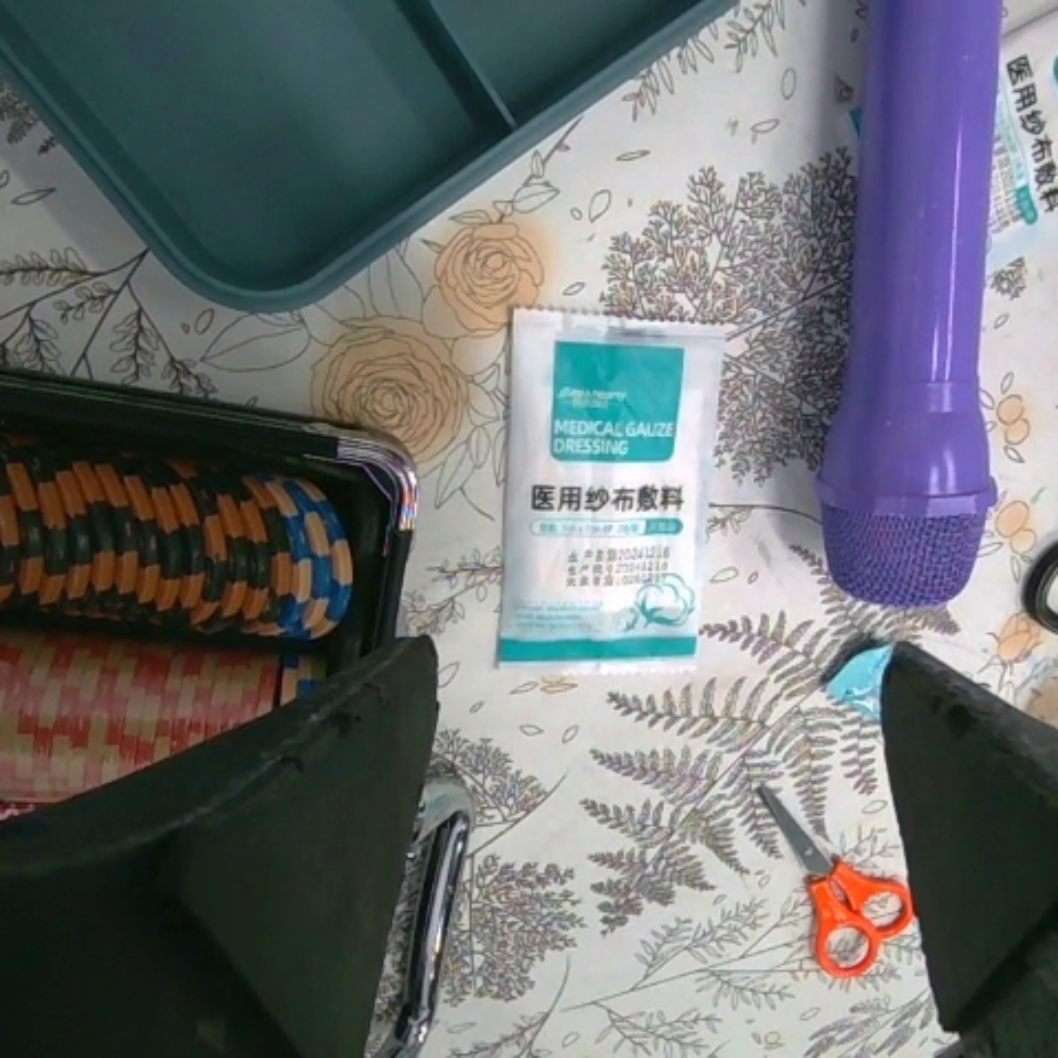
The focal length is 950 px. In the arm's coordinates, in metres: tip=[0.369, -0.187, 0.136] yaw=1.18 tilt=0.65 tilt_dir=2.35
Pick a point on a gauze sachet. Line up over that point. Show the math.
Gauze sachet: at (600, 483)
Where the gripper would land: (533, 491)
Error right in the image ≈ 0.018 m
Error up in the image ≈ 0.000 m
Image right, in the arm's axes = (cos(yaw), sin(yaw)) = (cos(1.18), sin(1.18)) = (0.381, 0.925)
Image up, in the arm's axes = (-sin(yaw), cos(yaw)) = (-0.925, 0.381)
Move = error right × image right + error up × image up = 0.018 × (0.381, 0.925) + 0.000 × (-0.925, 0.381) = (0.007, 0.017) m
New position = tip + move = (0.369, -0.187) + (0.007, 0.017) = (0.376, -0.170) m
Distance to move = √(0.007² + 0.017²) = 0.018 m
Lined up to begin with (within 0.02 m)? 0.018 < 0.02, so yes
